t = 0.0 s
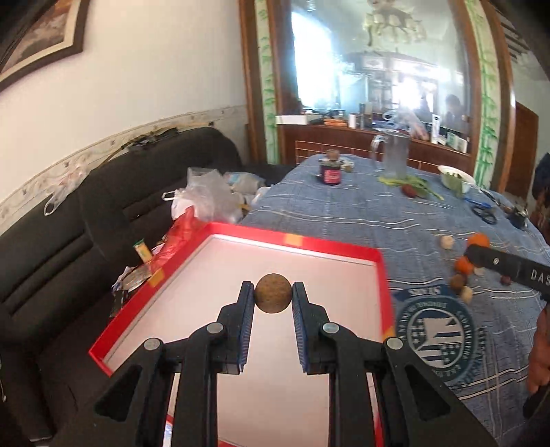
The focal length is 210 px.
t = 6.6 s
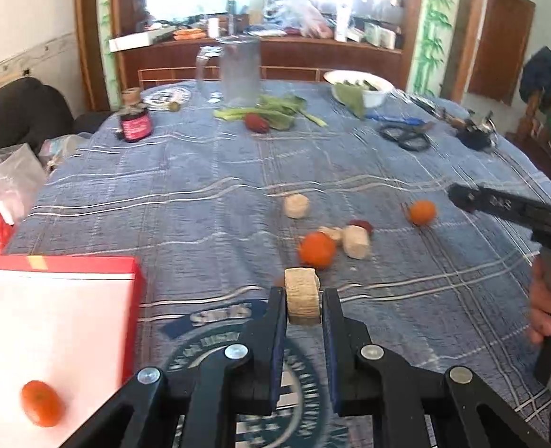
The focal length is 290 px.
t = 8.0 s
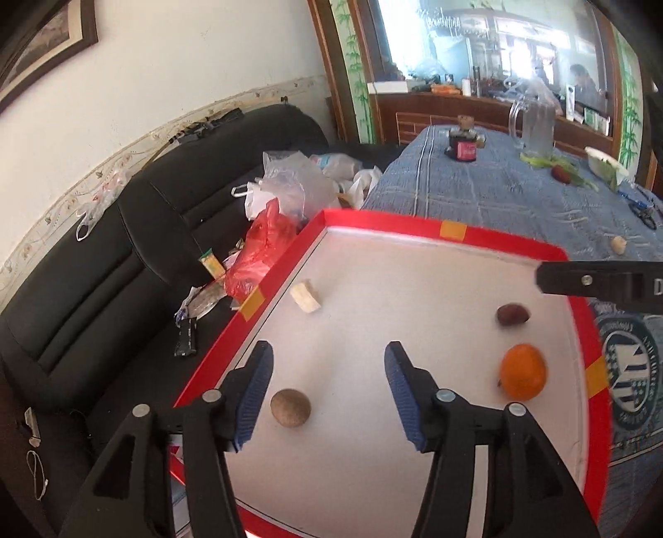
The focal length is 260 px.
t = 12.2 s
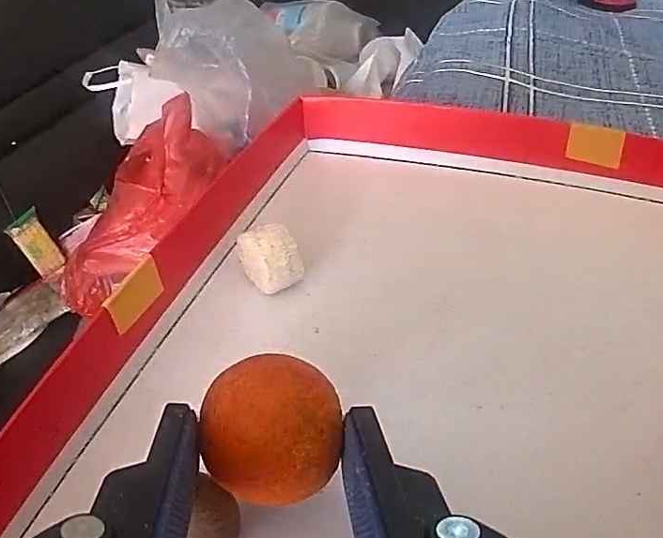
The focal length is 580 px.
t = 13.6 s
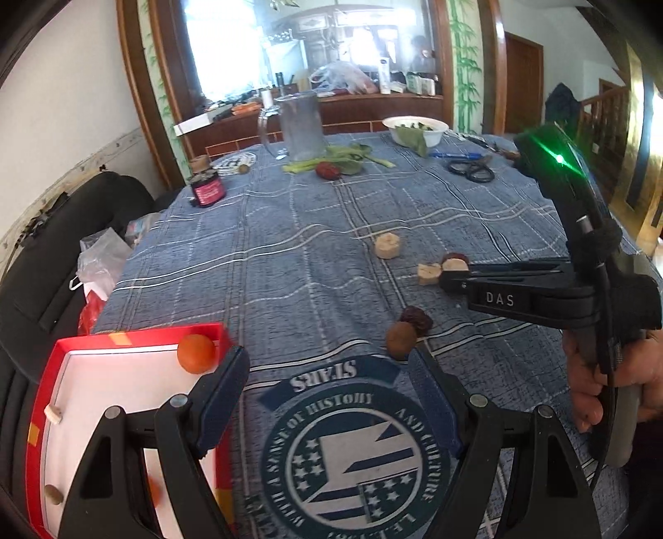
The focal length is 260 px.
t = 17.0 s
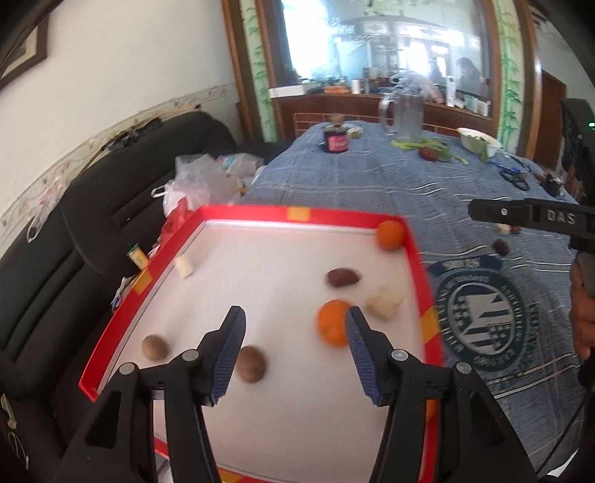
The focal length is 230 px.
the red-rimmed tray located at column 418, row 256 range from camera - 0.190 m
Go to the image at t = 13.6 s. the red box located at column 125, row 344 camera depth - 0.187 m
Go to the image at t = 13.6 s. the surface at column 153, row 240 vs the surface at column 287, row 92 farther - the surface at column 287, row 92
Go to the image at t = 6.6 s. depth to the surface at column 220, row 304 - 0.232 m
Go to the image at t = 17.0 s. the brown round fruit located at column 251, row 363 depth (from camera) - 0.133 m
